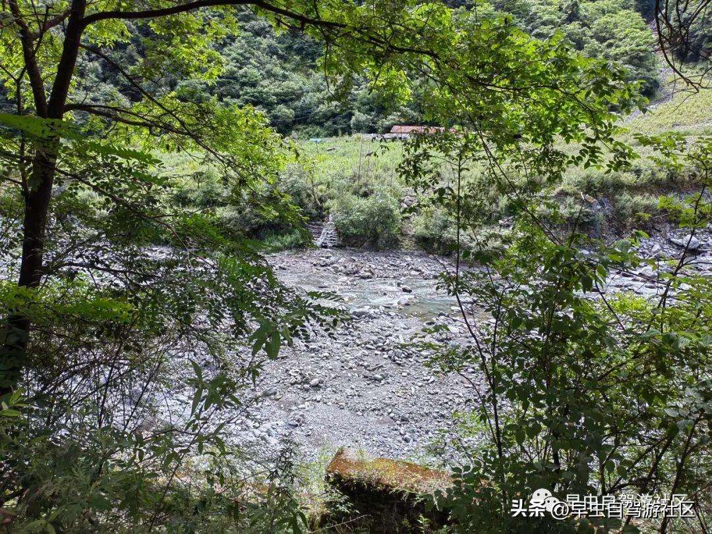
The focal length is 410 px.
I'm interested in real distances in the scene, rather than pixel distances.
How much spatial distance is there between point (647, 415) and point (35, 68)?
3229 mm

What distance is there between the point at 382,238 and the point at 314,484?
31.1 feet

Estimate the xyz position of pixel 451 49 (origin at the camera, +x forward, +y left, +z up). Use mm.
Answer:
(2160, -499, 1142)

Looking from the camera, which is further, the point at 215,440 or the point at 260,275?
the point at 260,275

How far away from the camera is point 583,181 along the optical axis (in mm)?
12617

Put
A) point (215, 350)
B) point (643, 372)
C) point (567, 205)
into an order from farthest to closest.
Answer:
point (567, 205)
point (215, 350)
point (643, 372)

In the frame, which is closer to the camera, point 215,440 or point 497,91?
point 215,440

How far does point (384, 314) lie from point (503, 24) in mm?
6701

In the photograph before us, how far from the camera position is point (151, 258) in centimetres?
222

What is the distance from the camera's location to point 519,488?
138 cm

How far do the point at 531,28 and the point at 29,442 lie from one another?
106 feet

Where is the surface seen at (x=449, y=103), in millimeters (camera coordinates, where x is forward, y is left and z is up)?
(2148, -490, 851)

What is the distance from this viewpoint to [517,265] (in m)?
2.01

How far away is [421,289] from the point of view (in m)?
9.91

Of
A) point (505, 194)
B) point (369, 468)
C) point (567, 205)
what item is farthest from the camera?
point (567, 205)

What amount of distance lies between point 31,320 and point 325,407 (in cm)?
460

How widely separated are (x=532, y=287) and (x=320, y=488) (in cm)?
286

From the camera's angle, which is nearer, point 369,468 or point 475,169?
point 369,468

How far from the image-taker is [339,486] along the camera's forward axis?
10.1 ft

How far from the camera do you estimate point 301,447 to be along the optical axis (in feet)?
16.3

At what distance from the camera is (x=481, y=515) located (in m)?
1.44

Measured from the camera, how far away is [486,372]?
69.2 inches

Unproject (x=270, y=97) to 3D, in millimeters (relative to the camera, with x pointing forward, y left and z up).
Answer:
(23062, 4778, 9464)
